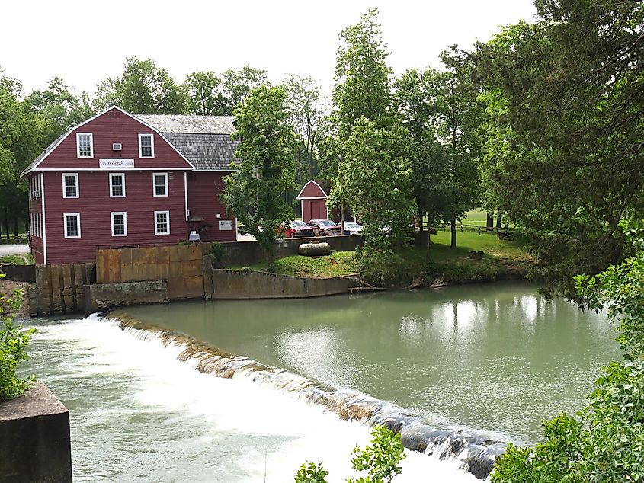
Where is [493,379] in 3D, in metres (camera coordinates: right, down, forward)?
(4.70, 3.79, 19.47)

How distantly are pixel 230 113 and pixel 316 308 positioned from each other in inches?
1888

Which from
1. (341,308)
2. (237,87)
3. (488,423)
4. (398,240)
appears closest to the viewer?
(488,423)

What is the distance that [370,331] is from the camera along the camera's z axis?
27.8 metres

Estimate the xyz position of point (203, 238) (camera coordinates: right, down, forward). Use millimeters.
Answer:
(-6990, -202, 41781)

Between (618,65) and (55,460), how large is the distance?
1383cm

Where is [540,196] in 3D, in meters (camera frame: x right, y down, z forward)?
(5.52, -1.14, 17.94)

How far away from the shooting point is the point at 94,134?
37.9 m

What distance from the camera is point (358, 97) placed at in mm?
44844

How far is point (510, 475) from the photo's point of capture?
17.4ft

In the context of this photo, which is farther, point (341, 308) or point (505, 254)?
point (505, 254)

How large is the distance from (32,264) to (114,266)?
21.1 feet

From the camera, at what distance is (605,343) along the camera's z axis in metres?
23.6

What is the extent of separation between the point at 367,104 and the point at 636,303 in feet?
131

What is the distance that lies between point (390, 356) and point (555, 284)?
6.15m

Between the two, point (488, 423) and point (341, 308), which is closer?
point (488, 423)

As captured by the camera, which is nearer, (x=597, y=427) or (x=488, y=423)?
(x=597, y=427)

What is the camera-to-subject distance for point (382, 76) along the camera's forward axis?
45406mm

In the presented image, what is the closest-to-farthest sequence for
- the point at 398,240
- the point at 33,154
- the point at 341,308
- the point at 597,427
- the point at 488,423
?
the point at 597,427, the point at 488,423, the point at 341,308, the point at 398,240, the point at 33,154

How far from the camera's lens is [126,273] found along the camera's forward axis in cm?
3591

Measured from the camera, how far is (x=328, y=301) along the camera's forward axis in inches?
1426

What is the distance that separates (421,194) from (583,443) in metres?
38.5

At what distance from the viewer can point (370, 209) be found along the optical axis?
133ft
